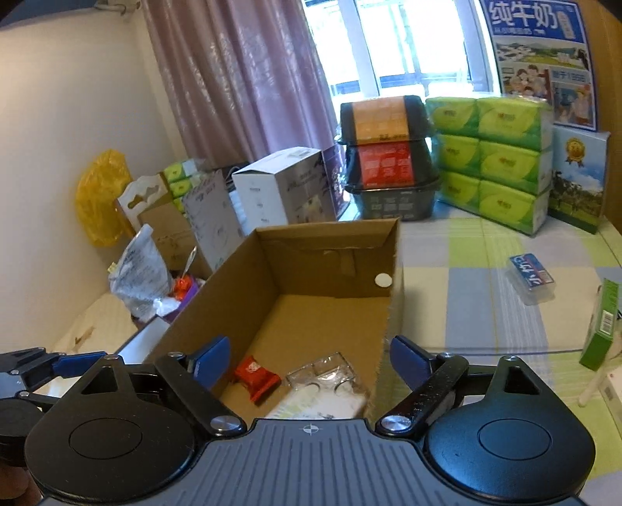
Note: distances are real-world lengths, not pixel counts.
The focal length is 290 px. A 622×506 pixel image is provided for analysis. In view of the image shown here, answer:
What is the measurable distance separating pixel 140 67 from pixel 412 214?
201.8 centimetres

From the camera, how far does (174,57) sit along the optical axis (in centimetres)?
131.3

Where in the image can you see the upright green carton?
(600, 325)

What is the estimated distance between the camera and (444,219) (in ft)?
1.848

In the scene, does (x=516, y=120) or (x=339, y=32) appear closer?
(x=516, y=120)

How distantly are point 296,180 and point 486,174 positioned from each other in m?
0.371

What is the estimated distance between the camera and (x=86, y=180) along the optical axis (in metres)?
1.069

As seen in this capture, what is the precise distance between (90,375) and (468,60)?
1746 millimetres

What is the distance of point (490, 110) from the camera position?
0.389 meters

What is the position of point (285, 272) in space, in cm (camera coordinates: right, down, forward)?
(-4.0, 0.7, 45.4)

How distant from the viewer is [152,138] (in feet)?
5.218

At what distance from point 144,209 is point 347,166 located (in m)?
1.099

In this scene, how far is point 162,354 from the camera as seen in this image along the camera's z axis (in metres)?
0.257

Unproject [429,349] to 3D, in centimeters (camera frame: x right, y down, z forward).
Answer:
(14.7, 10.0, 33.1)

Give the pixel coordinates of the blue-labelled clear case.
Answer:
(532, 278)

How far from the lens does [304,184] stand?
52.0 centimetres

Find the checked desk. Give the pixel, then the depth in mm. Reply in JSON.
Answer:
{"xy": [478, 296], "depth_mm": 374}

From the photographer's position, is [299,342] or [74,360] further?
[299,342]

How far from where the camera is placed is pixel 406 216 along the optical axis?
582 millimetres

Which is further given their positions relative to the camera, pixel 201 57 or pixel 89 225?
pixel 201 57
